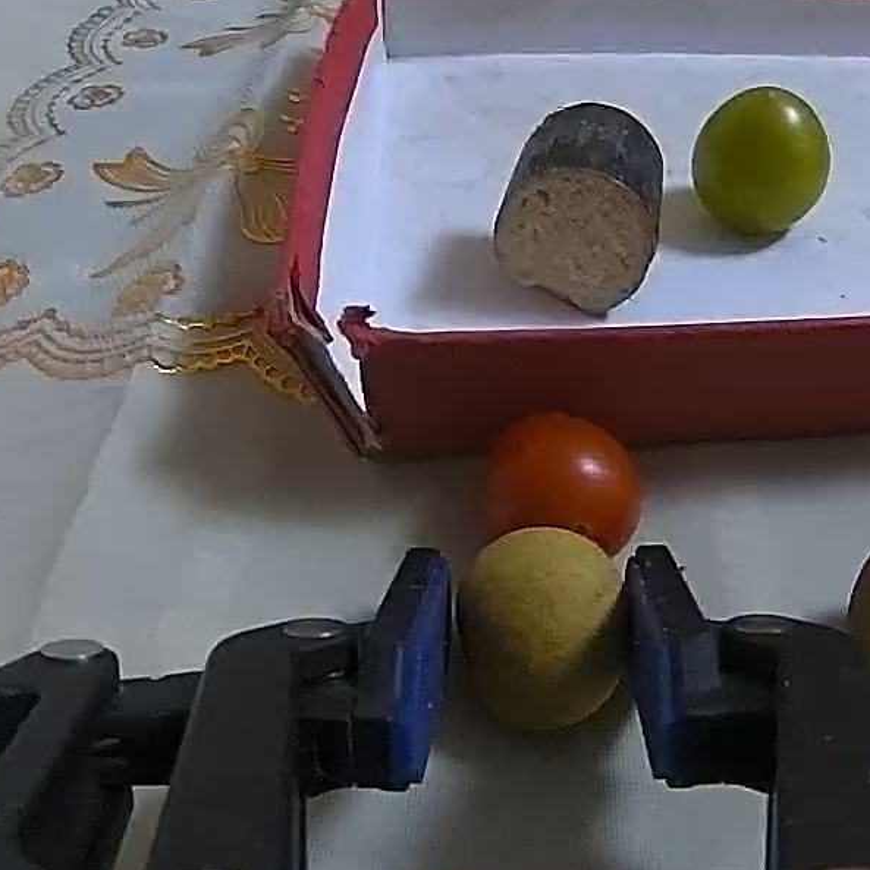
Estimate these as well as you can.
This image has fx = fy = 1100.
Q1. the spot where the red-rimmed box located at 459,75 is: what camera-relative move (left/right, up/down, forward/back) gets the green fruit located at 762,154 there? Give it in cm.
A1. left by 7.5; up by 3.6; forward by 8.1

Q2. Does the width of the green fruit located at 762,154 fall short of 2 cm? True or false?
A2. False

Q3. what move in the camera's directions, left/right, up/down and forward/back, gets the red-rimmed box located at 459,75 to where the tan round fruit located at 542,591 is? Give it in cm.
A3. right by 2.4; down by 10.8; back by 19.3

